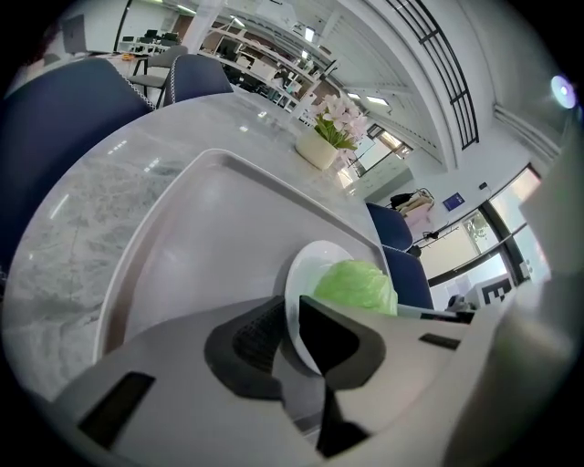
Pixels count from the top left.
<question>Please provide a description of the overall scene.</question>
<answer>A gripper reaches over a tray on a round table, close to a white plate holding a light green, leafy-looking item. A pot of pale pink flowers stands on the table beyond the tray, and dark blue chairs surround the table. The background shows a bright interior with shelving, lights and large windows.</answer>
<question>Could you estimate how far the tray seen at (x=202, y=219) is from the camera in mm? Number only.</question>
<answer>116</answer>
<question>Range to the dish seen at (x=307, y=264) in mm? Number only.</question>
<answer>142</answer>
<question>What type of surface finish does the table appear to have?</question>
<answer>A glossy, grey marble-like finish.</answer>
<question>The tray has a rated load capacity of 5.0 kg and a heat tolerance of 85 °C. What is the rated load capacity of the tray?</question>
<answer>The rated load capacity of the tray is 5.0 kg.</answer>
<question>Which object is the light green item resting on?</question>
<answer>The light green item is resting on a white plate.</answer>
